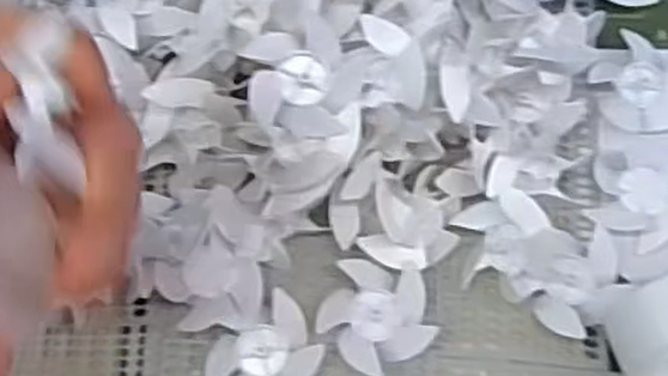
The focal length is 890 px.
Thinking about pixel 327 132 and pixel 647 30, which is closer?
pixel 327 132

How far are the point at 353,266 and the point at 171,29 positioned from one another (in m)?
0.11

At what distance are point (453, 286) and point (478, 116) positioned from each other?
6.4 centimetres

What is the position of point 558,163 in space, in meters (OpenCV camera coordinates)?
(0.081, -0.009, 0.320)

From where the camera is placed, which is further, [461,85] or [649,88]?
[649,88]

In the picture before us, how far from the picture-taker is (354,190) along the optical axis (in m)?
0.31

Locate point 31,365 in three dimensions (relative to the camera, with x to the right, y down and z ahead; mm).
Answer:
(-108, 63, 320)

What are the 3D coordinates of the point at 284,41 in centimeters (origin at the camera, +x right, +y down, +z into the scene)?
(-1.7, -4.9, 29.4)

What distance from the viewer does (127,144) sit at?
22.5cm

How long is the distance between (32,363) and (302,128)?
0.425ft

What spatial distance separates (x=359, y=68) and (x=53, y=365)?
0.15 meters

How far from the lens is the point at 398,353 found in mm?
309

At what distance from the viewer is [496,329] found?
32.1 cm

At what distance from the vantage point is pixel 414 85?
0.948 ft

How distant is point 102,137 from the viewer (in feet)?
0.70

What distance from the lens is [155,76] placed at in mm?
320

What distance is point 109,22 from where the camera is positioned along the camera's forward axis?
1.030ft

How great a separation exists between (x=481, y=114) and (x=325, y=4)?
0.07 m

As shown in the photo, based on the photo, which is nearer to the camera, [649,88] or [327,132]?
[327,132]

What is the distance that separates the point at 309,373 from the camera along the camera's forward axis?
30.9 cm

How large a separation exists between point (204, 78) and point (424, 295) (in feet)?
0.36
